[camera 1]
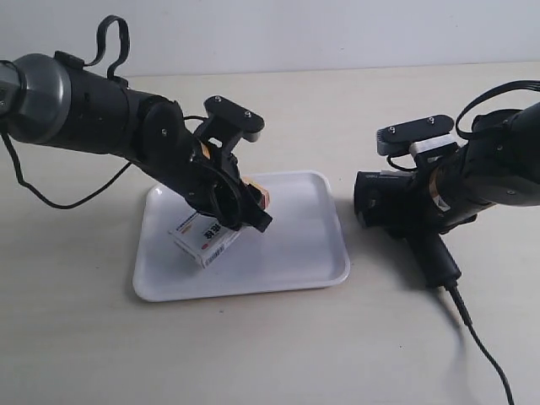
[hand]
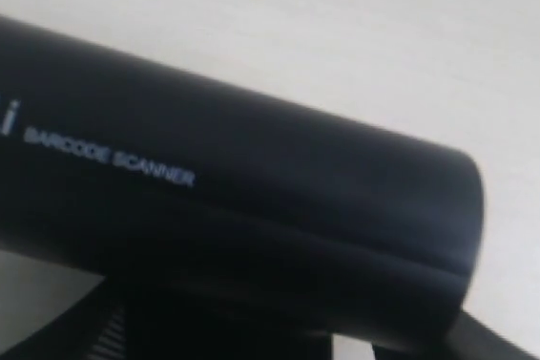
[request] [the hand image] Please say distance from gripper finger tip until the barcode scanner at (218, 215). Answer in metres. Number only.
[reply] 0.060
